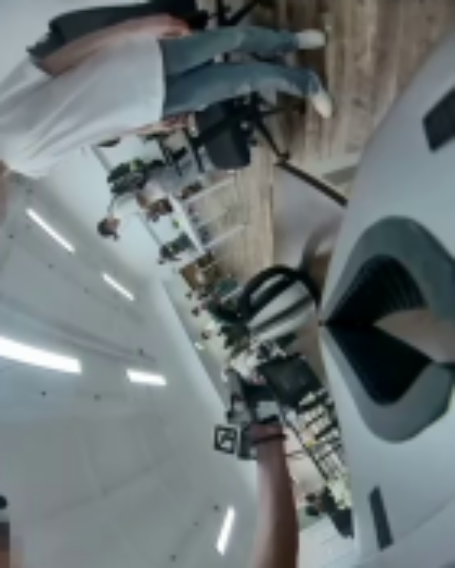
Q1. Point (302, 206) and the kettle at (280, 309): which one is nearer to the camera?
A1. point (302, 206)

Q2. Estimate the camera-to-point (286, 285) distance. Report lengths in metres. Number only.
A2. 0.48

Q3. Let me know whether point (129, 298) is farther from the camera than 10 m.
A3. no

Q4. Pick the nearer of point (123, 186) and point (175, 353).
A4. point (123, 186)

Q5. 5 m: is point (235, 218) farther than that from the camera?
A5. no

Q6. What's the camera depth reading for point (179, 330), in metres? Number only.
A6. 5.31

